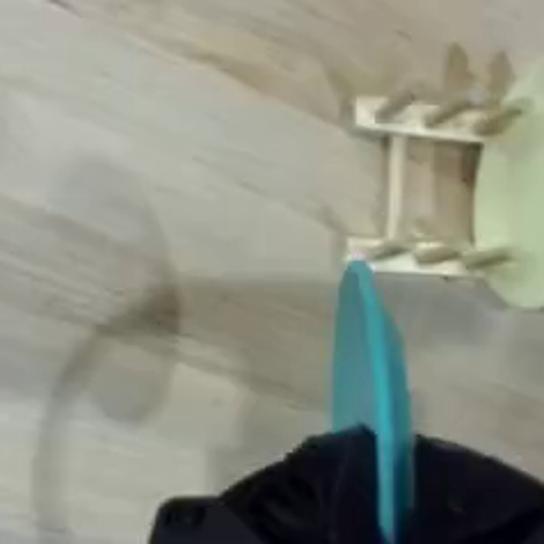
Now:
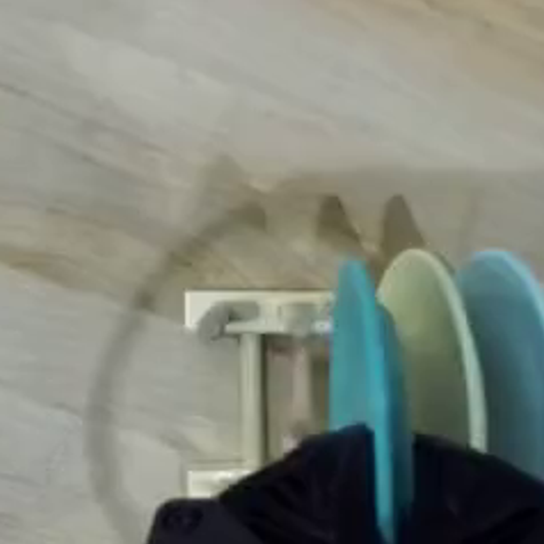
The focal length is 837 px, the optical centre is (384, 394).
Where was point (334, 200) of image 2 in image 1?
[456, 46]
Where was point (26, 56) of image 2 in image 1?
out of view
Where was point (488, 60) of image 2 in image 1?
out of view
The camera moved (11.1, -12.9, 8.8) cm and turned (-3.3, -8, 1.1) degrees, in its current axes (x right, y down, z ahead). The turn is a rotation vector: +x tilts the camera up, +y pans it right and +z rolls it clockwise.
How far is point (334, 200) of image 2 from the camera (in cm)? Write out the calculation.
In image 1: (456, 46)
Lens distortion: small
Corrected for the turn = (456, 46) rotated by (3.3, 8, -1.1) degrees = (572, -23)
Disparity in x = 572 − 334 = 238 px
Pixels from centre = 572 − 384 = 188 px
Depth = (focal length × move right − pixels from centre × move ahead) / disparity = (837 × 11.1 − 188 × 8.8) / 238 = (9290.7 − 1654.4) / 238 = 7636.3 / 238 = 32.1 cm
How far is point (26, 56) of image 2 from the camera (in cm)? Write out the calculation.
In image 1: out of view, so can't triangulate
Estimated depth ≈ 29.9 cm
